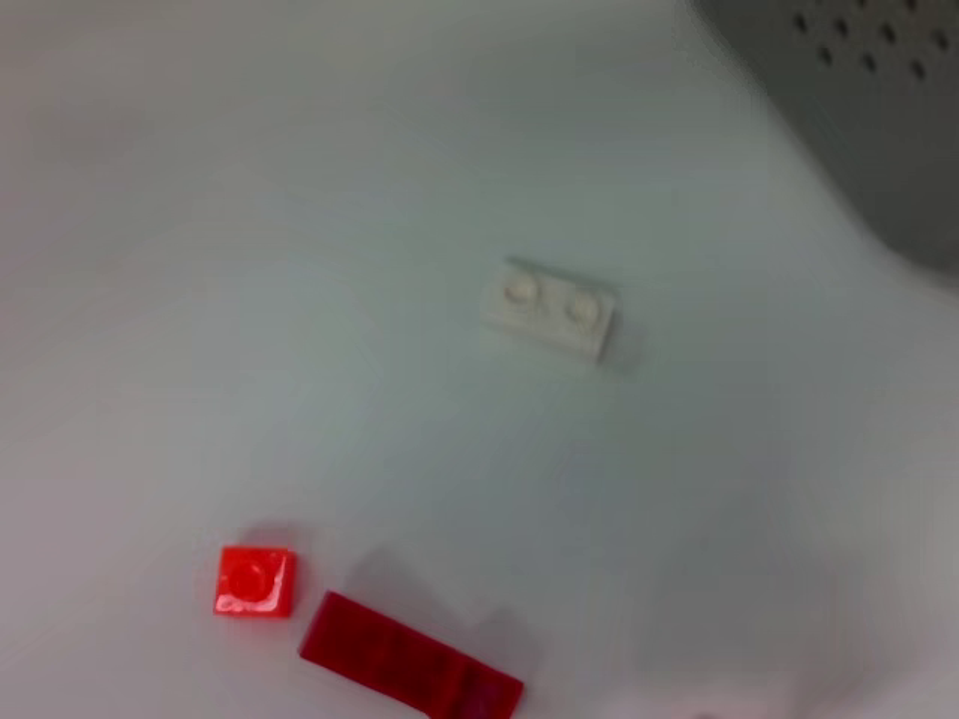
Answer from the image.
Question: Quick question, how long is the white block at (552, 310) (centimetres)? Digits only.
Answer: 3.4

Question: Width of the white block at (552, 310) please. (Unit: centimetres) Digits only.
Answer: 1.8

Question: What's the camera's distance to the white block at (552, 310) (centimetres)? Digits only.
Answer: 23.9

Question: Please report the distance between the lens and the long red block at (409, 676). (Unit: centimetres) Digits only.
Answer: 21.3

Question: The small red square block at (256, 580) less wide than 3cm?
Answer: Yes

